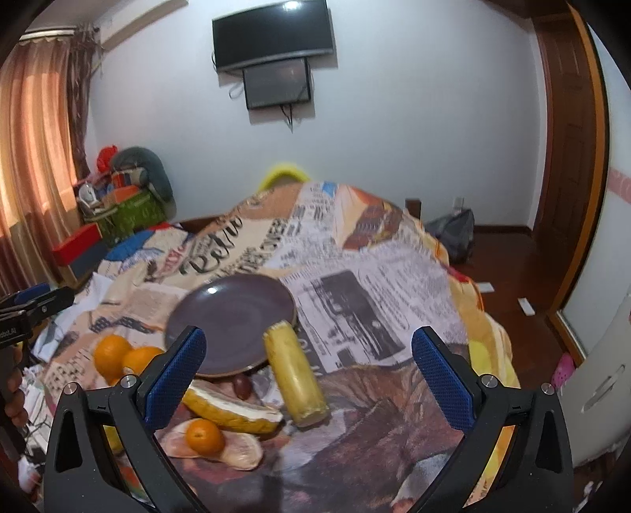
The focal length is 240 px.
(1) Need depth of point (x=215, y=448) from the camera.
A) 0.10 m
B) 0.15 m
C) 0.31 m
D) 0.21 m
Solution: B)
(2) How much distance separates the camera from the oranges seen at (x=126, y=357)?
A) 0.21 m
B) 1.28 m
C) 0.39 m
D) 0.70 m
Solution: A)
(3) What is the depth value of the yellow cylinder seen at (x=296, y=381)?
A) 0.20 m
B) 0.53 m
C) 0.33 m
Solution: A)
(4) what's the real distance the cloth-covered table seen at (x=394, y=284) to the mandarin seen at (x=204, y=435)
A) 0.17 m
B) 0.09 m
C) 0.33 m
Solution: C)
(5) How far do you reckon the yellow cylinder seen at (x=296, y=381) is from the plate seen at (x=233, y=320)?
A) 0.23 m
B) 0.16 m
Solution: B)
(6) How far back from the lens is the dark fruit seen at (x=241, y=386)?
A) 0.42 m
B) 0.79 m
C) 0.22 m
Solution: C)
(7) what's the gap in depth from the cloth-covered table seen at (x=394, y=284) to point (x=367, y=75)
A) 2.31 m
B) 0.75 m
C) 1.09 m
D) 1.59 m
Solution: B)
